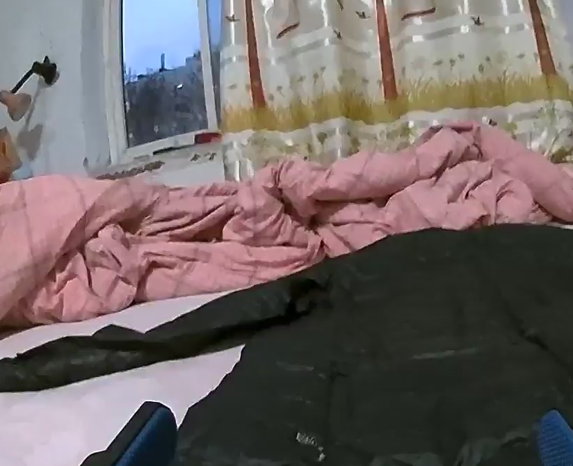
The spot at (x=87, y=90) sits 162.1 centimeters from the camera.
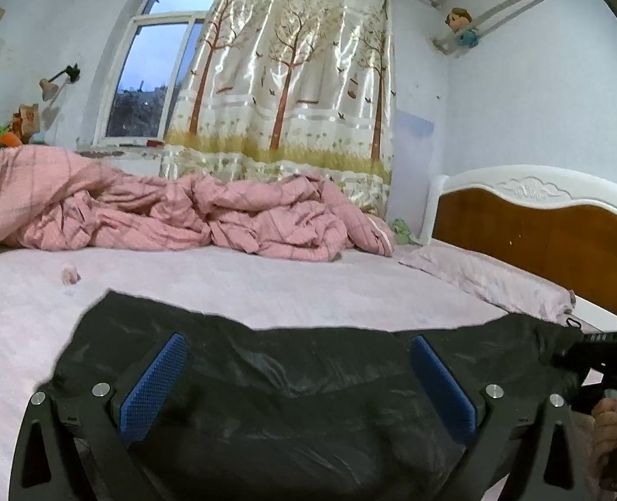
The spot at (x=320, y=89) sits 118.2 centimeters from the camera.
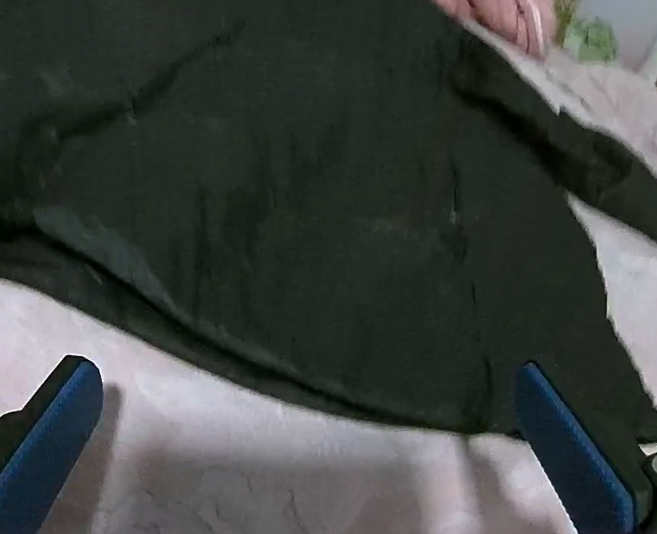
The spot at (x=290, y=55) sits 33.6 centimeters from the camera.
